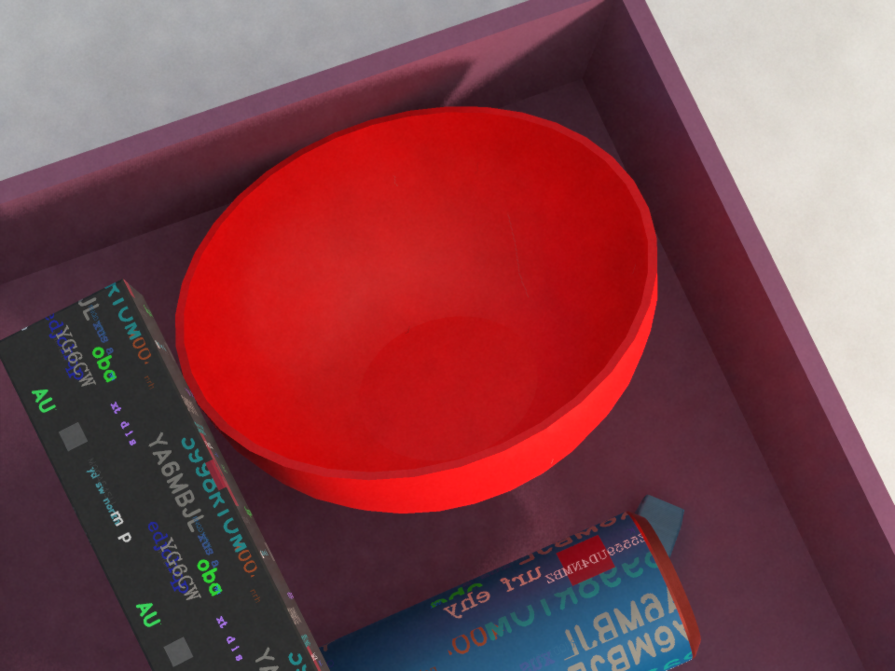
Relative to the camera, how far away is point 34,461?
2.092 feet

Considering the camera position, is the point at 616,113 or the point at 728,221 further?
the point at 616,113

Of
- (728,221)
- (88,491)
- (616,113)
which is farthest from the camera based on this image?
(616,113)

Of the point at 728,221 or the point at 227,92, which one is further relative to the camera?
the point at 227,92

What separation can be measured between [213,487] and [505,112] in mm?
183

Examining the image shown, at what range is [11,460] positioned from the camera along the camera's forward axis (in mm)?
637

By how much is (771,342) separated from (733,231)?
41 mm

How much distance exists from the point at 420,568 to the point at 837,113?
24.9cm

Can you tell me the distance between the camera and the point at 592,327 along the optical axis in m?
0.630

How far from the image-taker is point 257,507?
0.641 meters

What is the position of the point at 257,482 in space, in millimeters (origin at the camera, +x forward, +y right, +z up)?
(644, -68, -53)

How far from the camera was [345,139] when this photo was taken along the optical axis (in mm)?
650

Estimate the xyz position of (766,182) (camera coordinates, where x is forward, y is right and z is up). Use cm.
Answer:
(70.3, 12.5, 6.0)

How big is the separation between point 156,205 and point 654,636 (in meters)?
0.234

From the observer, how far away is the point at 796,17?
0.727 metres

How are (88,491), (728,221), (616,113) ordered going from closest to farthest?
(88,491) < (728,221) < (616,113)

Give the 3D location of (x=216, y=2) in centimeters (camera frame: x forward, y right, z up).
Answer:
(70.1, -9.0, 13.0)

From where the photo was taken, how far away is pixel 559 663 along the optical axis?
572 mm

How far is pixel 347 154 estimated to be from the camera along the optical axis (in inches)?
25.74

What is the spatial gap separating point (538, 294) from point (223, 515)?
0.166 metres

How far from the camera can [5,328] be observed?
651mm

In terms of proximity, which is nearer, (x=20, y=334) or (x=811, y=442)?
(x=20, y=334)

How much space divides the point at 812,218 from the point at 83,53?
28.8 cm
